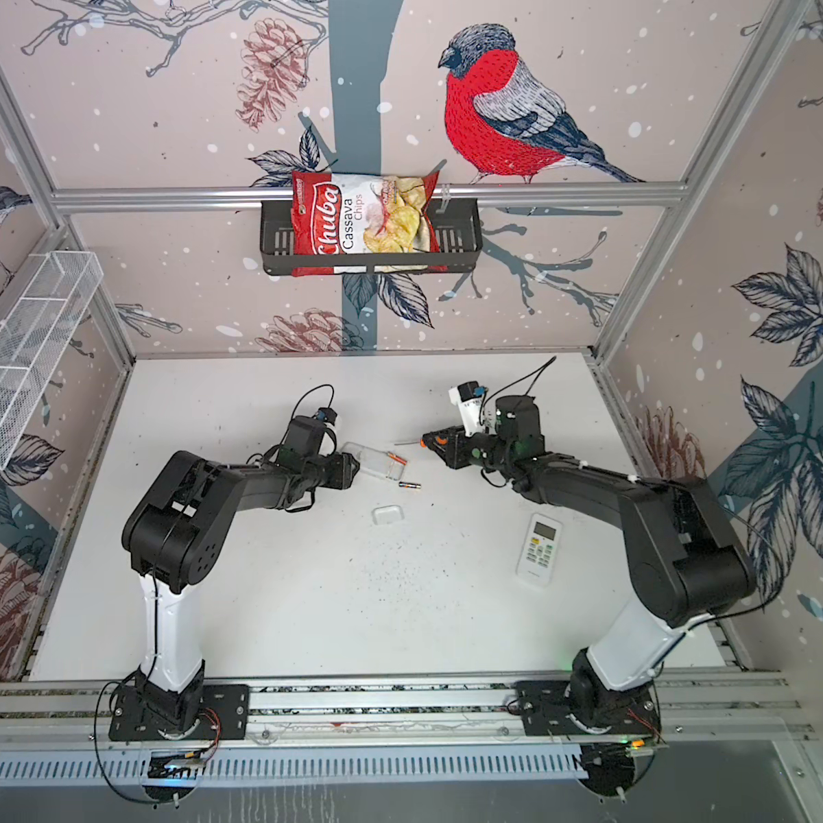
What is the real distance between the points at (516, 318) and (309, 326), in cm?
50.5
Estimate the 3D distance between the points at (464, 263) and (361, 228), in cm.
20.8
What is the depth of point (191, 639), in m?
0.628
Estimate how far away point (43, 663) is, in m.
0.805
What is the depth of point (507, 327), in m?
1.231
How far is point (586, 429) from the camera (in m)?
1.090
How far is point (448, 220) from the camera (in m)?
0.935
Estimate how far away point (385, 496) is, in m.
0.981
